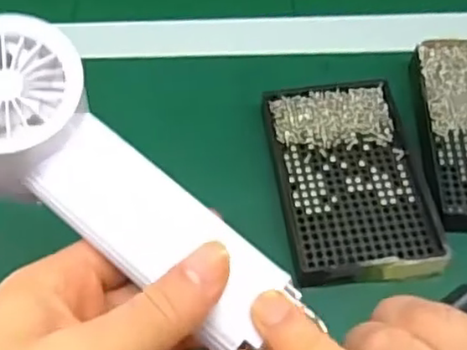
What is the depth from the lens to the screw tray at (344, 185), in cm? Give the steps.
Opposite edges: (335, 84), (376, 281)
Physical size parallel to the image plane: about 13.1 cm
Size in pixels = sqrt((376 - 335)^2 + (281 - 84)^2) = 201 px
Focal length: about 650 px
Depth = focal length * physical size / size in pixels = 650 * 13.1 / 201 = 42.4 cm
